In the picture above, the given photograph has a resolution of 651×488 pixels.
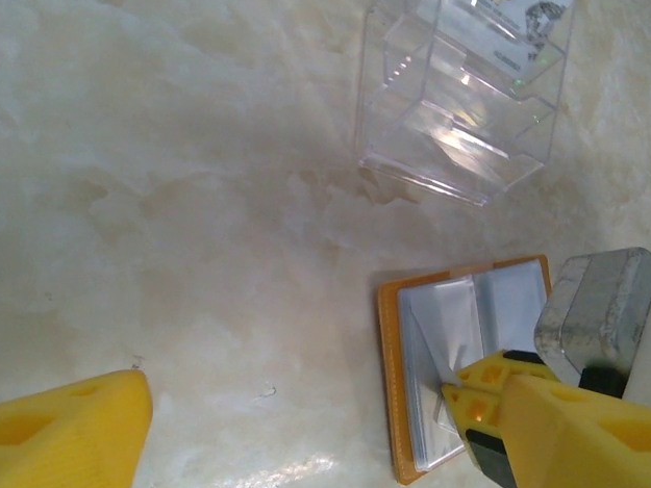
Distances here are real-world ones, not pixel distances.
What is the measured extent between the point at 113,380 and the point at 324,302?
123 mm

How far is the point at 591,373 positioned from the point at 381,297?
10.9 cm

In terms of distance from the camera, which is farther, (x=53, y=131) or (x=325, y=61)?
(x=325, y=61)

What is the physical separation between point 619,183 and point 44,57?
449 millimetres

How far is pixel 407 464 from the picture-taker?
20.9 centimetres

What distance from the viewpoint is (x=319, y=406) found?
7.52 inches

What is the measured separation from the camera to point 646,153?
42.8 cm

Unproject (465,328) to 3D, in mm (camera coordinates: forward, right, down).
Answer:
(237, 81, 49)

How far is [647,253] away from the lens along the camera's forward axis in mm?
119

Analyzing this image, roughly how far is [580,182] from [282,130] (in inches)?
11.02

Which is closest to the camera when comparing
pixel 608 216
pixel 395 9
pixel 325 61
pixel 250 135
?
pixel 250 135

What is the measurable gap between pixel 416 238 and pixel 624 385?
0.457 feet

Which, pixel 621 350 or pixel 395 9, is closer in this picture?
pixel 621 350

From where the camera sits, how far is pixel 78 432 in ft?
0.224

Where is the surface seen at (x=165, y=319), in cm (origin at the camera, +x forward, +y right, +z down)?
(16.0, -6.3, 3.0)

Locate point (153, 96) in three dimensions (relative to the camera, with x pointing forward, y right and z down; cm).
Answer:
(16.7, -7.1, -6.1)

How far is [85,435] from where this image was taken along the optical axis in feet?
0.230

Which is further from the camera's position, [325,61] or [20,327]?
[325,61]

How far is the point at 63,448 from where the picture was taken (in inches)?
2.53

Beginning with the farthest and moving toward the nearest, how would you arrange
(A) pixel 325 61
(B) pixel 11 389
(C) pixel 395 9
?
1. (C) pixel 395 9
2. (A) pixel 325 61
3. (B) pixel 11 389

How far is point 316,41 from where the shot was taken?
21.5 centimetres

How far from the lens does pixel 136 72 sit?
0.165 m

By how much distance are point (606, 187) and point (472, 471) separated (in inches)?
11.18
